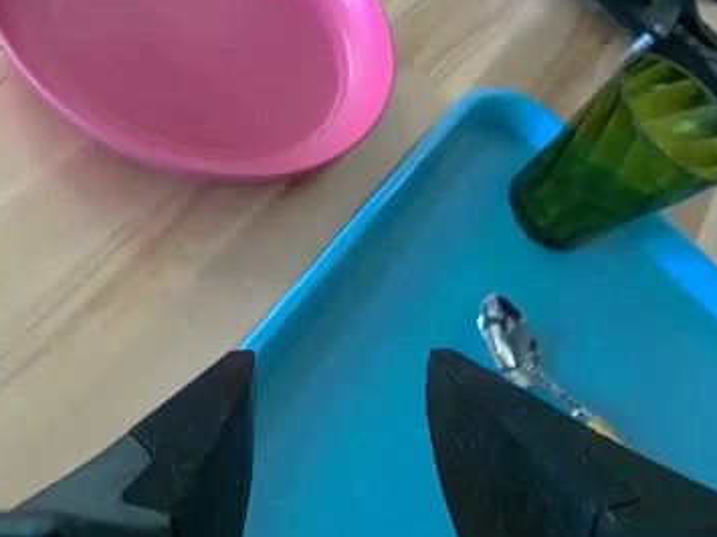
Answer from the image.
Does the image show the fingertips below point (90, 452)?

No.

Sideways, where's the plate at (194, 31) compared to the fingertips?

Left: 7.1 cm.

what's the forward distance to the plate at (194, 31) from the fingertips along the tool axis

33.9 cm.

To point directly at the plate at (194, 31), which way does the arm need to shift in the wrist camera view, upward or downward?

Up.

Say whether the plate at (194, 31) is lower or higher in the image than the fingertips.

Higher.

